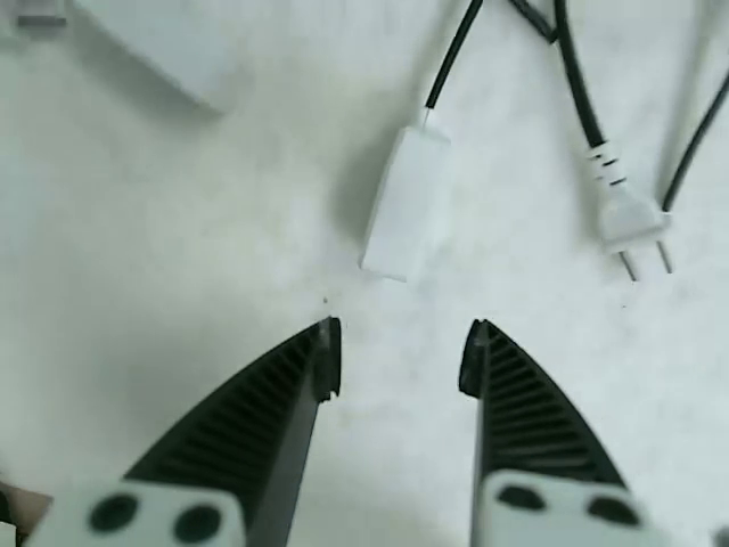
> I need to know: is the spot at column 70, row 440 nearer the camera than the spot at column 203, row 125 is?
No.
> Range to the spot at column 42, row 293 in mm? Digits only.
227
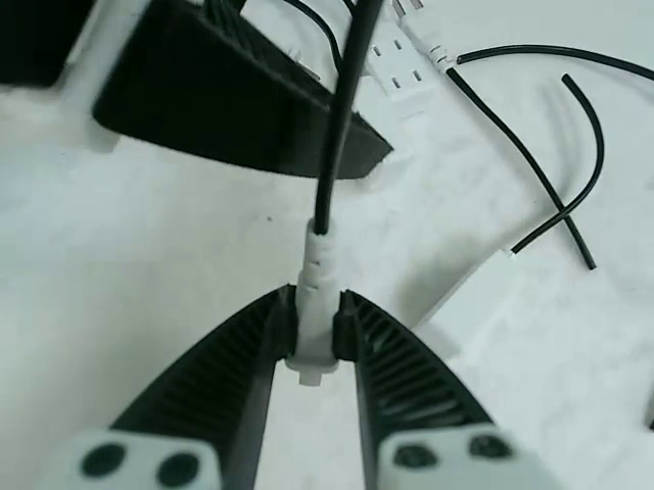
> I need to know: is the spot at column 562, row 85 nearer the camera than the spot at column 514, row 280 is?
No.
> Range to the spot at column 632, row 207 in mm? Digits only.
243
